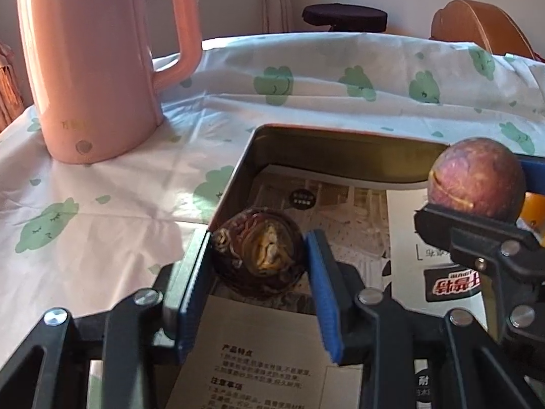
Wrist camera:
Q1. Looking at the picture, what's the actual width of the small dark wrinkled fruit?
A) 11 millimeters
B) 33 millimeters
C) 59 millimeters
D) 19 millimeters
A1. B)

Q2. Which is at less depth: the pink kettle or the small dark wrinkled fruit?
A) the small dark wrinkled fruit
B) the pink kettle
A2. A)

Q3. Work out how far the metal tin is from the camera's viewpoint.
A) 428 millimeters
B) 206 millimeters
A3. B)

